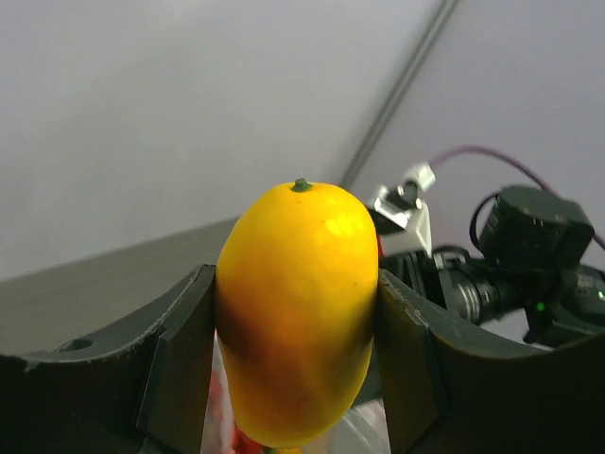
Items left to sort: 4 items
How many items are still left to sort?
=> 4 items
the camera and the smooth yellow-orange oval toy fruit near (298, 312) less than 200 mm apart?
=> yes
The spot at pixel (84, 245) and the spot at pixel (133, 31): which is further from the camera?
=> spot at pixel (84, 245)
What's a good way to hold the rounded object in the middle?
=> Grip it gently from both sides.
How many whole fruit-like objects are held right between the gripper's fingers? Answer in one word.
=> One
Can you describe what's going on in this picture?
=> A black gripper is holding a shiny yellow-orange, mango-like object up close to the camera. Behind it, out of focus, are dark mechanical parts that look like another robot arm, along with plain pale grey walls.
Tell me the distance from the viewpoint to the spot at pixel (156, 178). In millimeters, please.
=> 608
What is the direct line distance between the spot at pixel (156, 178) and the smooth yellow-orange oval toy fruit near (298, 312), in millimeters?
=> 564
